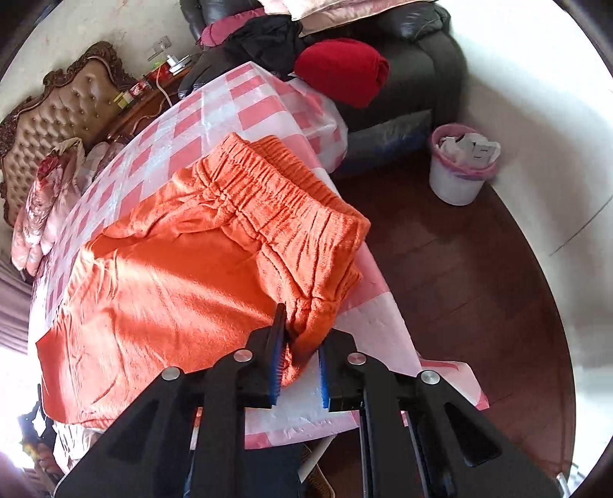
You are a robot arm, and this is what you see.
distance camera to pixel (469, 352) (centimetres): 56.3
pixel (381, 134) compared to pixel (270, 444), nearer: pixel (270, 444)
more distant: pixel (318, 401) or pixel (408, 86): pixel (408, 86)
depth at pixel (486, 302) (centimetres): 59.8
pixel (240, 269) z distance from camera (centimetres): 14.7
